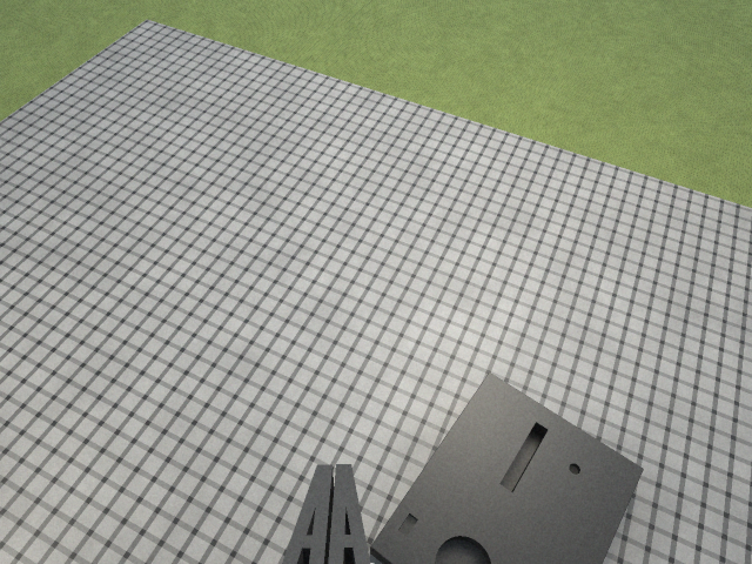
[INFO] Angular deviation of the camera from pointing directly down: 36 degrees
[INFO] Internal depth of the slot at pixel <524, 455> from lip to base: 2 cm
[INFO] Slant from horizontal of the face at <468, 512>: 0 degrees
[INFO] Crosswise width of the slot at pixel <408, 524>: 1 cm
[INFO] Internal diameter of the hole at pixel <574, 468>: 1 cm
